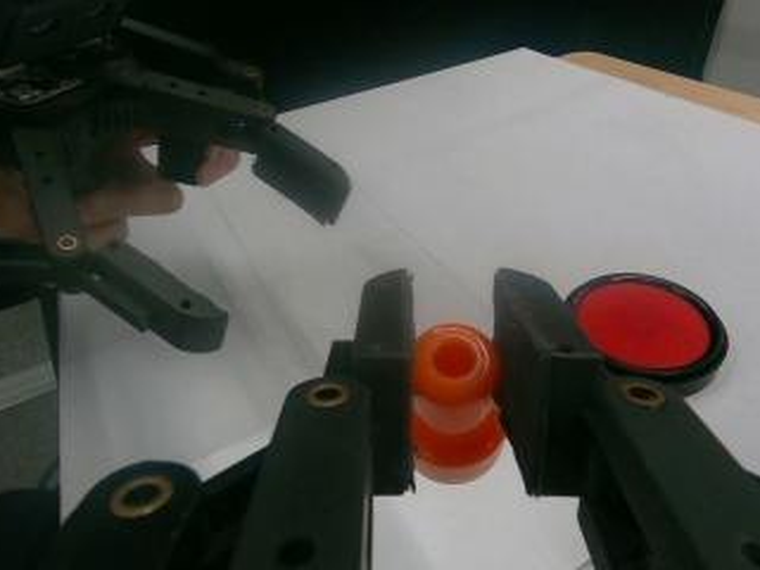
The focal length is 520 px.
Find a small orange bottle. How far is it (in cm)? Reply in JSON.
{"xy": [459, 435], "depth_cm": 9.7}
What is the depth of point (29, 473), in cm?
98.3
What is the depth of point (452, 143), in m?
0.415
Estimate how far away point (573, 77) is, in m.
0.505
